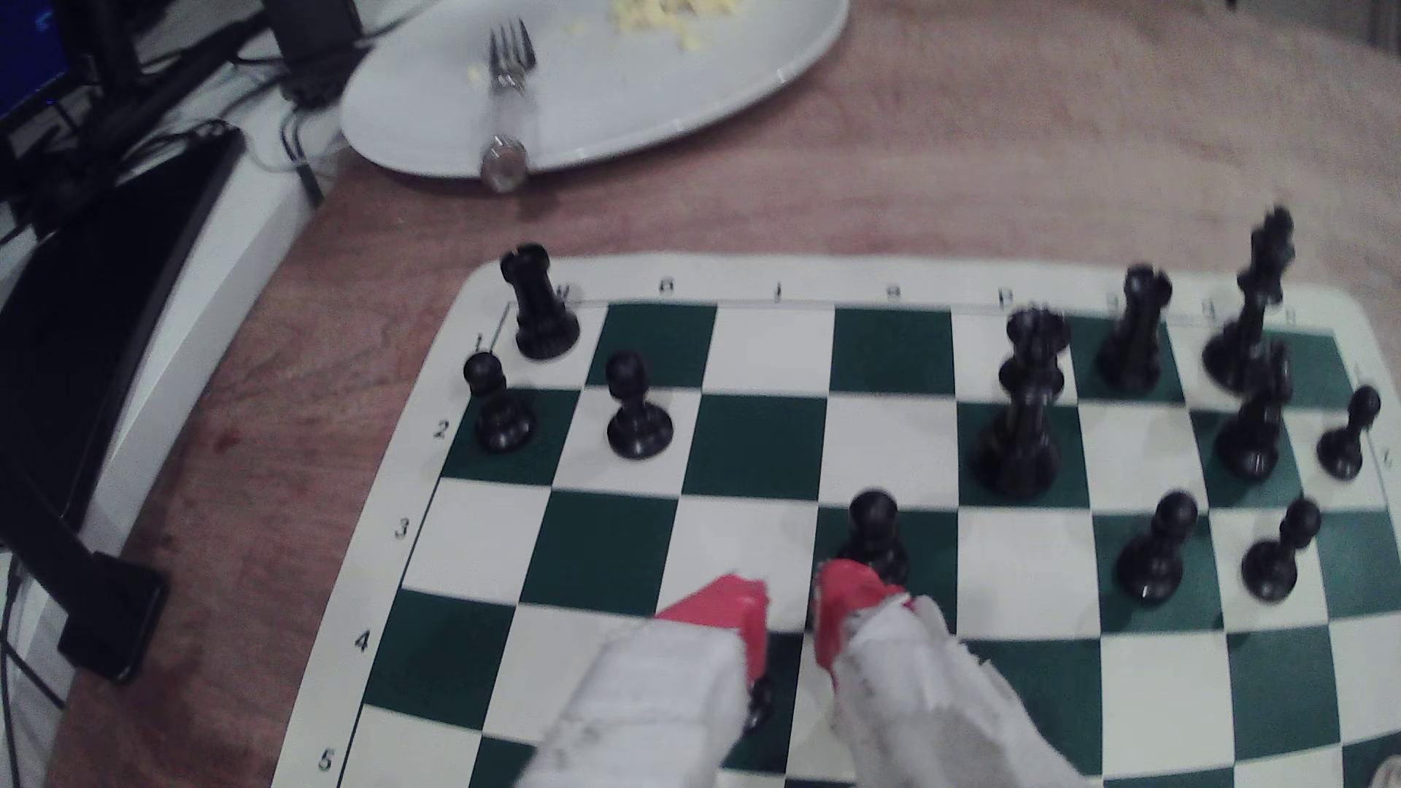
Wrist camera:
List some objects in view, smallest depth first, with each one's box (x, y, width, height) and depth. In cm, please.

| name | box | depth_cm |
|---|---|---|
| black chess pawn | [1241, 496, 80, 107] | 19.5 |
| green and white chessboard | [274, 255, 1127, 533] | 19.8 |
| black chess pawn | [1115, 490, 83, 115] | 19.9 |
| black chess pawn | [836, 489, 72, 96] | 20.6 |
| black chess pawn | [1316, 385, 65, 96] | 21.3 |
| black chess pawn | [1214, 344, 79, 138] | 21.6 |
| black chess pawn | [970, 309, 100, 190] | 22.2 |
| black chess pawn | [1203, 206, 92, 187] | 23.7 |
| black chess pawn | [1096, 263, 77, 131] | 24.2 |
| black chess pawn | [605, 351, 69, 109] | 24.8 |
| black chess pawn | [463, 351, 73, 103] | 25.6 |
| black chess pawn | [501, 244, 79, 116] | 27.6 |
| silver fork | [481, 19, 56, 174] | 30.1 |
| white plate | [341, 0, 508, 178] | 39.7 |

